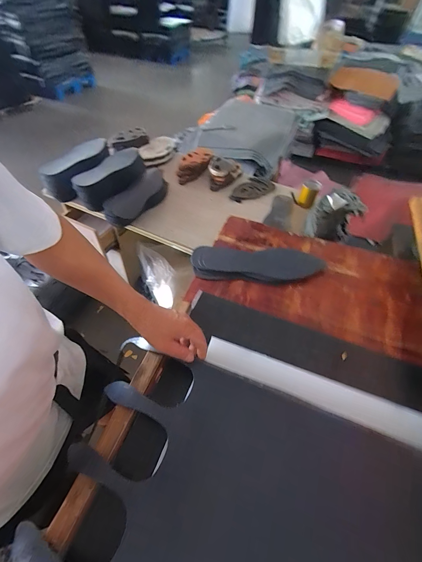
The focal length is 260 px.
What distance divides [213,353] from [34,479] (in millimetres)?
395

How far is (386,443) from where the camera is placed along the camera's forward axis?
442 millimetres

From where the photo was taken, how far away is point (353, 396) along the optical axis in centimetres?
46.3

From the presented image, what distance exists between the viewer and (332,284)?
2.193 feet

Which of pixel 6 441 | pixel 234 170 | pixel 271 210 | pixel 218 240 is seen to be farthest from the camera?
pixel 234 170

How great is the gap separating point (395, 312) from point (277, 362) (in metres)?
0.353

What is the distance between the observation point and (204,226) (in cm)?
100.3

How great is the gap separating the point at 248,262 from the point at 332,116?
2246 mm

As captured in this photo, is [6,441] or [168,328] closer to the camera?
[6,441]

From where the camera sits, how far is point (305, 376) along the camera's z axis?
0.485m

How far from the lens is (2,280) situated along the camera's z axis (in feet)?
0.942

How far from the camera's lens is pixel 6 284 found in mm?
296

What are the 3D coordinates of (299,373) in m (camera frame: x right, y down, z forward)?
(0.164, 0.172, 0.489)

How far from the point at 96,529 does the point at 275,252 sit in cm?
63.8

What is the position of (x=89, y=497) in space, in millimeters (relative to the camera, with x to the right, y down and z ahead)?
(-172, 306, 372)

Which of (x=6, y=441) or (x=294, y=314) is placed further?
(x=294, y=314)

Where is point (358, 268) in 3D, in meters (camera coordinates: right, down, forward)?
(0.393, -0.033, 0.701)

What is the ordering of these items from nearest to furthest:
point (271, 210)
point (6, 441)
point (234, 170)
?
point (6, 441) → point (271, 210) → point (234, 170)

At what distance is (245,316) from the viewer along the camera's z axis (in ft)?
2.006

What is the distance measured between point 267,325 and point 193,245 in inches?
17.60

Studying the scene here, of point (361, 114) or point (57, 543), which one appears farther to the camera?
point (361, 114)

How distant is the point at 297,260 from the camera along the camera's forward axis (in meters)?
0.696

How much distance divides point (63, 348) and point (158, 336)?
0.781 ft
